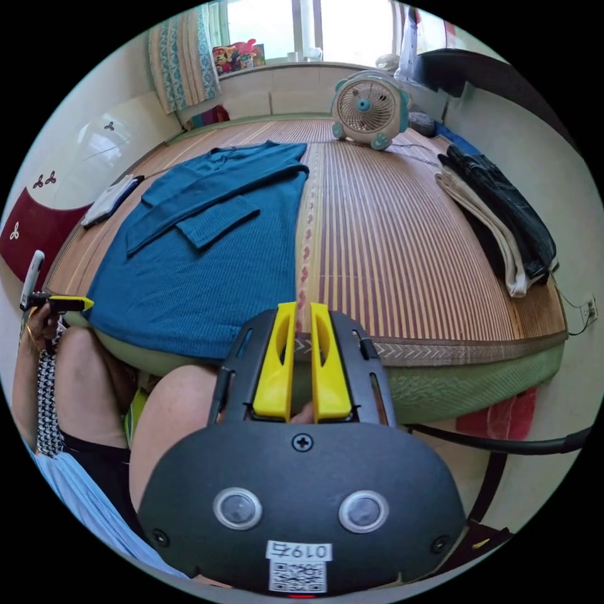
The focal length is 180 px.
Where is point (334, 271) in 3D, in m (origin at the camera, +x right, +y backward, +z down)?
(0.069, -0.384, -0.076)

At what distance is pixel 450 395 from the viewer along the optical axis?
11.80 inches

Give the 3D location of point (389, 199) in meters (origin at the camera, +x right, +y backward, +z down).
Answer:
(0.296, -0.497, -0.362)

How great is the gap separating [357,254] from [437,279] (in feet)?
0.72

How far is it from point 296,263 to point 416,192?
1.958ft

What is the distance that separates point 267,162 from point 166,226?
1.675 ft

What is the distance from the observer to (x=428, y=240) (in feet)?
1.37

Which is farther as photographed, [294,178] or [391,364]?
[294,178]

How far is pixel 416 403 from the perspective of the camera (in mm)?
305

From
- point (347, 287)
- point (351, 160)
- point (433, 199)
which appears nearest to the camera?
point (347, 287)

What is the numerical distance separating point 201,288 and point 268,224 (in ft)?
0.82

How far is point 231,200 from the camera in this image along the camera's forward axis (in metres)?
0.52

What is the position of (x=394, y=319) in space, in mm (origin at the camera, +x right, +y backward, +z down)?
(186, -330, 28)

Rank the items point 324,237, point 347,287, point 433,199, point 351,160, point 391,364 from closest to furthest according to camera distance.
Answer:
point 391,364 → point 347,287 → point 324,237 → point 433,199 → point 351,160

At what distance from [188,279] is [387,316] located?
49.1 centimetres

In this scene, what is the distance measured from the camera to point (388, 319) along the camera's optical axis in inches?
13.03

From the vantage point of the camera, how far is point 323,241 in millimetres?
422

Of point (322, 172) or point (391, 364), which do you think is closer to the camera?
point (391, 364)

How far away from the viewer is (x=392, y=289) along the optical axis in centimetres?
35.8

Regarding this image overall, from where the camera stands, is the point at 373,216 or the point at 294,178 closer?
the point at 373,216

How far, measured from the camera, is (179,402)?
0.739ft

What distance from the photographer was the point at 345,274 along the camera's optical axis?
0.38 meters

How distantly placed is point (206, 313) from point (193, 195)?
1.823 ft
